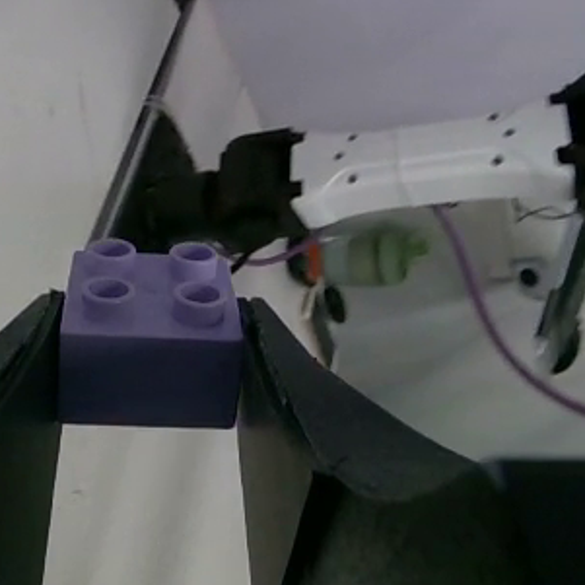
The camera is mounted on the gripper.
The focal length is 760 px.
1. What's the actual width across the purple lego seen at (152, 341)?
2.9 centimetres
